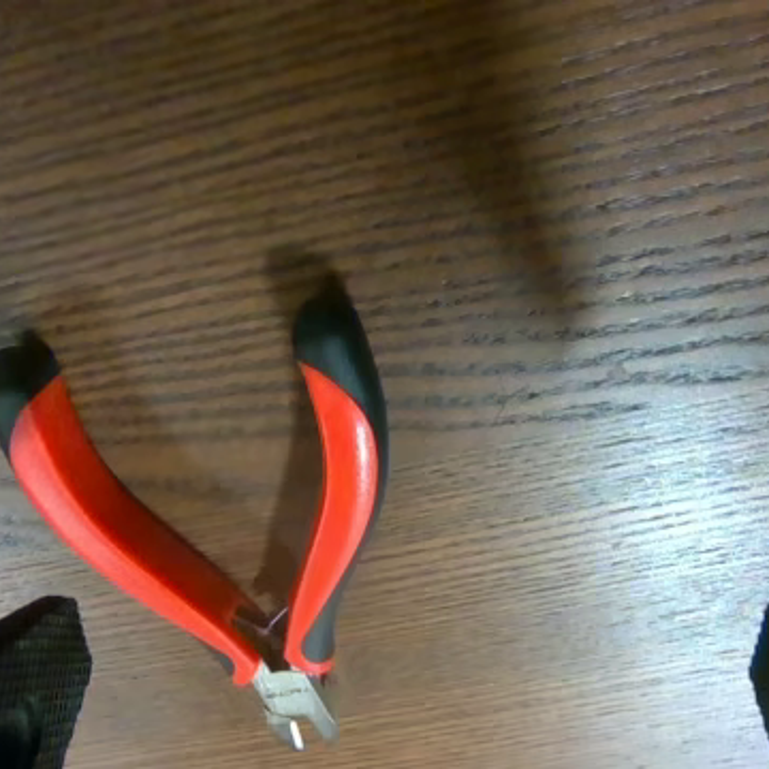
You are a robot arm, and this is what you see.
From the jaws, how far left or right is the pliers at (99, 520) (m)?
0.059 meters left or so.
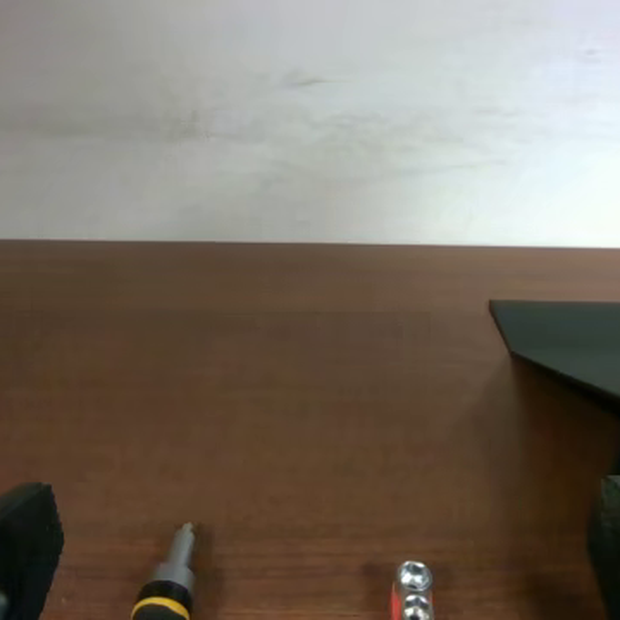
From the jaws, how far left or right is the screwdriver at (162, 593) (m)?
0.070 meters left or so.
